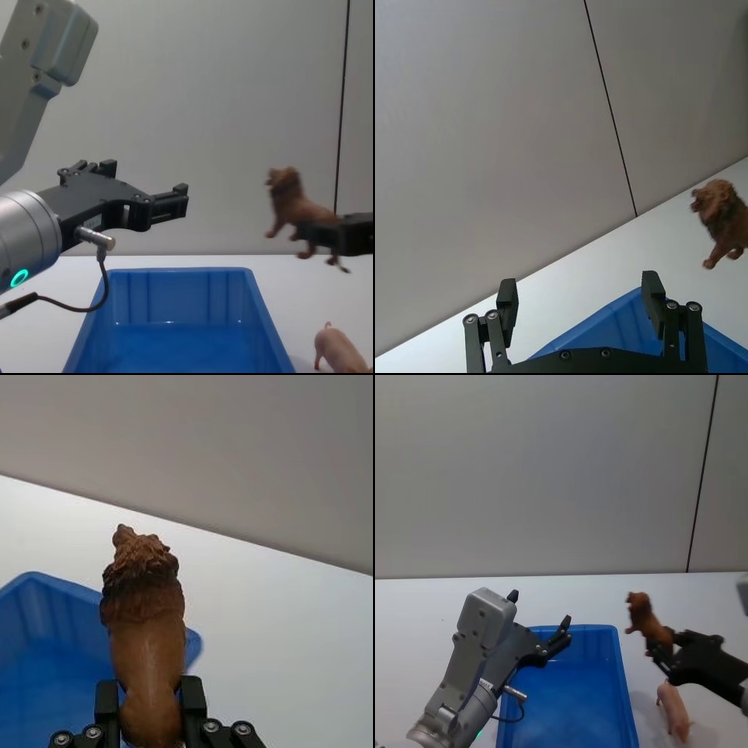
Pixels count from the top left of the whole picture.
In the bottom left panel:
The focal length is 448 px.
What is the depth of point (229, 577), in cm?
50.1
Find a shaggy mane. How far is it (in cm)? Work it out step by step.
Pixel: (141, 572)
Edge pixels: (103, 576), (178, 567)
Size in pixels = sqrt((178 - 103)**2 + (576 - 567)**2) = 76 px
Actual size ~ 2.9 cm
Distance from the camera = focal length * actual size / size in pixels = 448 * 2.9 / 76 = 17.1 cm
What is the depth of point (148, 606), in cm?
17.0
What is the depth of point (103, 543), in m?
0.57
